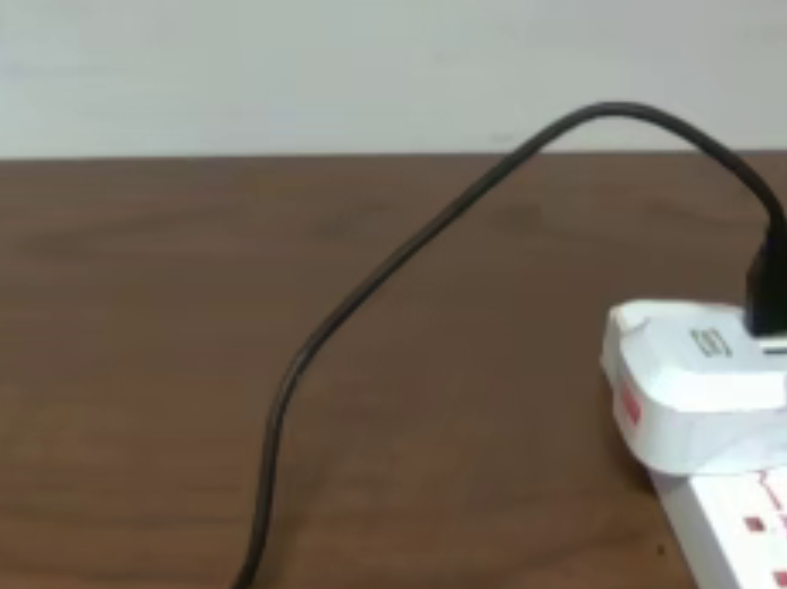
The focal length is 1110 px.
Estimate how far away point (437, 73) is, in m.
0.59
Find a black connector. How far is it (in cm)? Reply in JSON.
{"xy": [778, 287], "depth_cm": 33.4}
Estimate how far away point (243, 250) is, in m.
0.52
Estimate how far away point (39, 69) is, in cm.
59.2
